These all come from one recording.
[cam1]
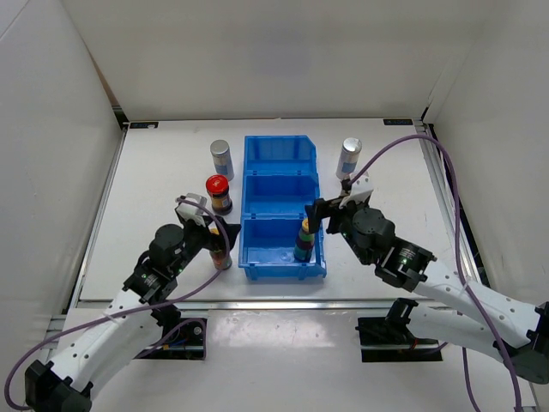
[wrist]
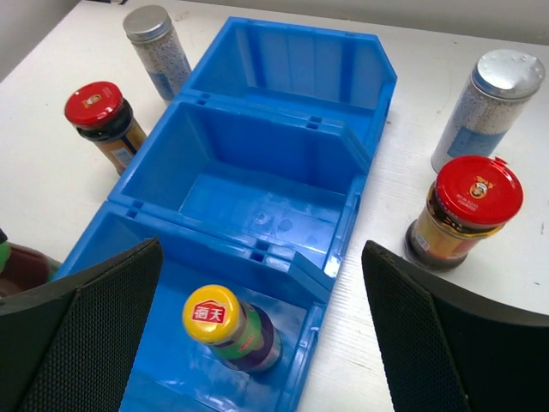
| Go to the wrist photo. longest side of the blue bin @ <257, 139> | 24.2cm. |
